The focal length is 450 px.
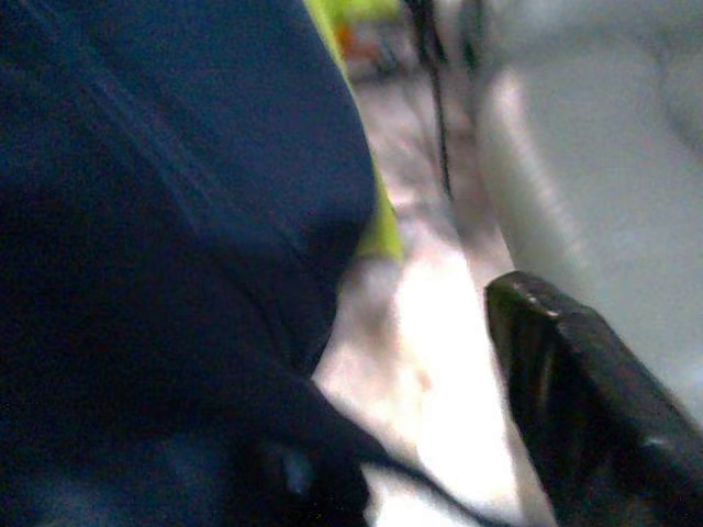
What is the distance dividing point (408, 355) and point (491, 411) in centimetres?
19.1

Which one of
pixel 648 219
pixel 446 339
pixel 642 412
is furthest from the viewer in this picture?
pixel 446 339

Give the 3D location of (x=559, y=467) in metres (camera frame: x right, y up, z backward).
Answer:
(0.033, -0.033, -0.071)

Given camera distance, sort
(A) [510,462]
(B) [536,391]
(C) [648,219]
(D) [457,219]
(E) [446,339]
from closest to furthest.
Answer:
1. (B) [536,391]
2. (C) [648,219]
3. (A) [510,462]
4. (E) [446,339]
5. (D) [457,219]

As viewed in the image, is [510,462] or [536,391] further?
[510,462]

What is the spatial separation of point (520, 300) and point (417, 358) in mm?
831

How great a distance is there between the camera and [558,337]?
7.1 cm

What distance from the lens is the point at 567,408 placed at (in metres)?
0.07

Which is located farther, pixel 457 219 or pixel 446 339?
pixel 457 219

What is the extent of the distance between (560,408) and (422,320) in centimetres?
89.1

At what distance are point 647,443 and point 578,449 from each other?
0.041 ft

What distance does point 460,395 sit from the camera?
814 millimetres

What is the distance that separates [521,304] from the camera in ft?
0.27

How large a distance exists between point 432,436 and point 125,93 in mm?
782

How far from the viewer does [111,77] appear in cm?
9.2

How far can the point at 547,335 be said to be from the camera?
7.4cm

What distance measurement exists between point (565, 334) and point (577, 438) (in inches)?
0.61

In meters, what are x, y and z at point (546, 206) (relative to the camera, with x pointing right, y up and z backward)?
(0.237, 0.066, -0.539)

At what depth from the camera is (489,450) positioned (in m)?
0.73

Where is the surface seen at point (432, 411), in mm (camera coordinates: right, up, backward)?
(146, -273, -805)

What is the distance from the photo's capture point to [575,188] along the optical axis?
20.81 inches

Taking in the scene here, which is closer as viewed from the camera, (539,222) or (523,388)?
(523,388)

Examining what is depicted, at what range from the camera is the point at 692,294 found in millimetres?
395
